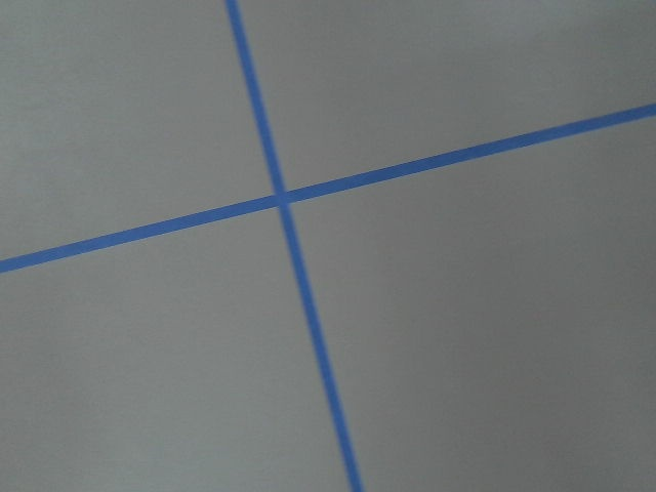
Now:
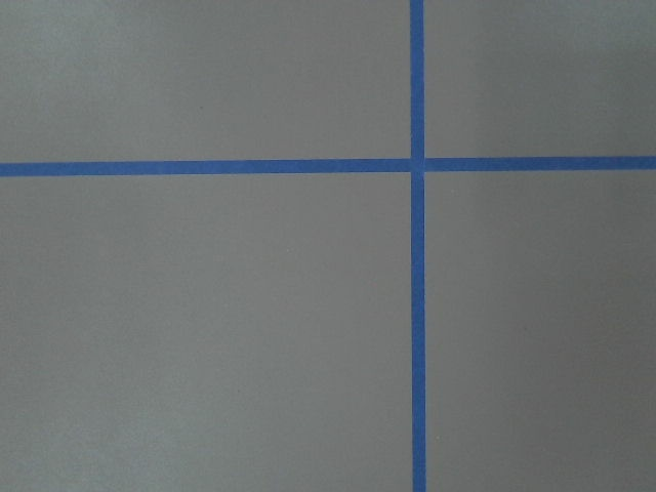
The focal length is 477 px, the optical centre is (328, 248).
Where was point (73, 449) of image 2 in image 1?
out of view
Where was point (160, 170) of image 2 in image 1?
[100, 246]
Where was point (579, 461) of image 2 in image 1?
[538, 419]
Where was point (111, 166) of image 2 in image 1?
[56, 253]
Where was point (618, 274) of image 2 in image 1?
[528, 241]
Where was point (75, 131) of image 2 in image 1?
[18, 230]
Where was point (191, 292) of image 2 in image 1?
[151, 348]
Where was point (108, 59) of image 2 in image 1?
[33, 160]
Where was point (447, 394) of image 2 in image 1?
[402, 385]
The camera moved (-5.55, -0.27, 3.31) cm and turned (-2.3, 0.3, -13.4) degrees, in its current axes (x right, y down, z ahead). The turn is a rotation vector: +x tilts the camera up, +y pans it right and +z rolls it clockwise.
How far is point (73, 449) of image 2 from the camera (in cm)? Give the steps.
Match in image 1: out of view, so can't triangulate
Estimated depth: about 35.4 cm
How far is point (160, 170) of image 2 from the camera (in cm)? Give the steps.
Match in image 1: (100, 246)
Lens distortion: small
Corrected for the turn = (100, 246) rotated by (2.3, -0.3, 13.4) degrees = (105, 174)
Parallax in x = 105 - 160 = -55 px
Pixels from centre = 105 - 328 = -223 px
Depth = (focal length * move right - pixels from centre * move ahead) / parallax = (477 * (-5.55) - (-223) * 3.31) / (-55) = (-2647.35 - (-738.13)) / (-55) = -1909.22 / (-55) = 34.7 cm
